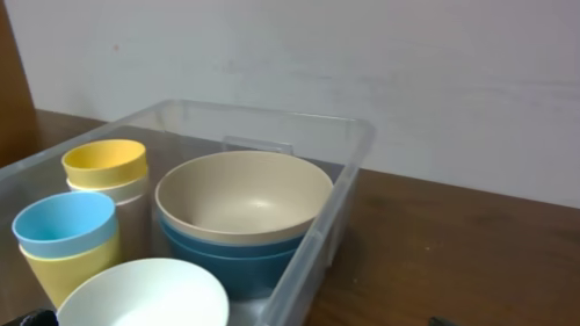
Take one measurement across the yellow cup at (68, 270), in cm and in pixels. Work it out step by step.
Real size ≈ 6.5 cm
Opposite edges: (37, 277), (121, 261)
Size in pixels = √((121 - 37)² + (277 - 261)²) = 86 px
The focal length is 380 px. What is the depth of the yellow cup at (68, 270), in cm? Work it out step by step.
Distance = focal length × real size / size in pixels = 380 × 6.5 / 86 = 28.7 cm
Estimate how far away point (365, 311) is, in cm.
35.0
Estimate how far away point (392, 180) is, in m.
0.585
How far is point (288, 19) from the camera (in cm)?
57.6
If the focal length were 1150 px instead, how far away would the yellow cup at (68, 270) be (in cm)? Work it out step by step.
Distance = focal length × real size / size in pixels = 1150 × 6.5 / 86 = 86.9 cm
